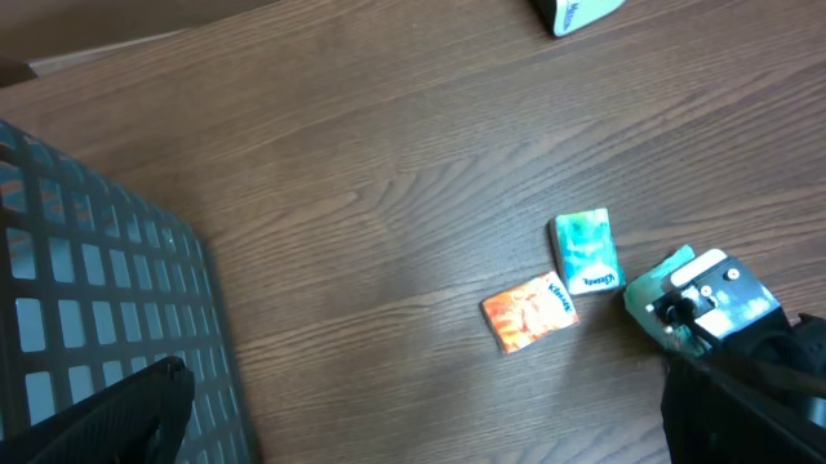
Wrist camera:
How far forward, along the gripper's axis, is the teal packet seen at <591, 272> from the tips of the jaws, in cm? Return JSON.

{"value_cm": 25.2}

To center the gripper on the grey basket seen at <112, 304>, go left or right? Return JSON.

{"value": "left"}

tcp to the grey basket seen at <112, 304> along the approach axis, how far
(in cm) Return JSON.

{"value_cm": 13.8}

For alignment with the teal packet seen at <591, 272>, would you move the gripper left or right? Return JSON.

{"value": "right"}

